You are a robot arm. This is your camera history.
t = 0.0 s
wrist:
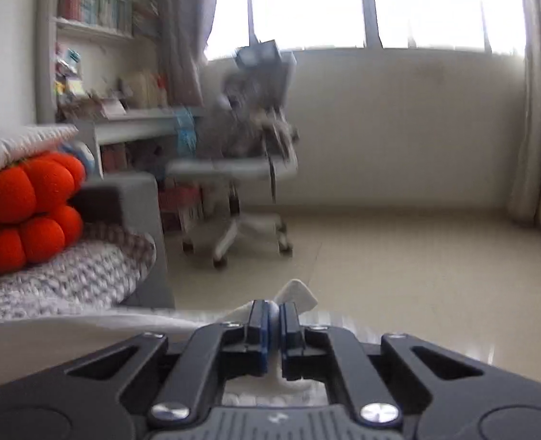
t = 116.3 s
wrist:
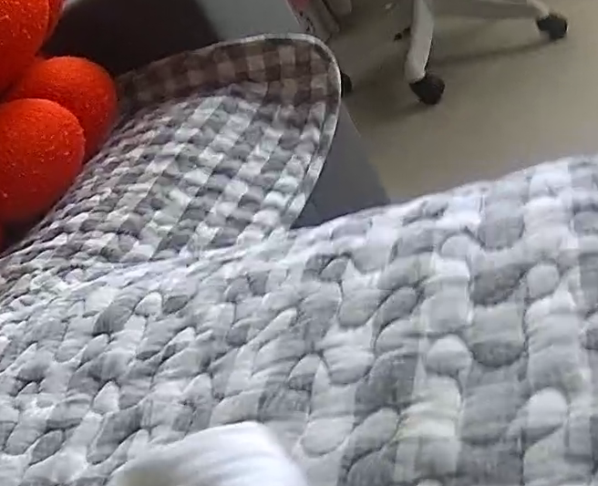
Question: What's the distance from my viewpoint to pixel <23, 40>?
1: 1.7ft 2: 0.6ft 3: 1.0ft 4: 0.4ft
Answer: 1

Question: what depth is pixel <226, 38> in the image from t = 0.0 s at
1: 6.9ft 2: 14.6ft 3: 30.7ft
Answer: 1

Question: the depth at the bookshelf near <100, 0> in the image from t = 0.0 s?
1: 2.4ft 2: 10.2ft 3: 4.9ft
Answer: 3

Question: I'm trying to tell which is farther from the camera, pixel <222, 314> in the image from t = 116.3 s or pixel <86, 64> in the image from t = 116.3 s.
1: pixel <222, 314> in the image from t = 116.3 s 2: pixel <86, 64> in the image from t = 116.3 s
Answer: 2

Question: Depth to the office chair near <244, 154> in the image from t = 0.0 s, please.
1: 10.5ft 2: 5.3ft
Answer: 2

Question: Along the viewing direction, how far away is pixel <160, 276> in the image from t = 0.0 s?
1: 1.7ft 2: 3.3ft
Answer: 2

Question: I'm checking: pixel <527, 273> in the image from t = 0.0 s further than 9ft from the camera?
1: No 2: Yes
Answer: 1

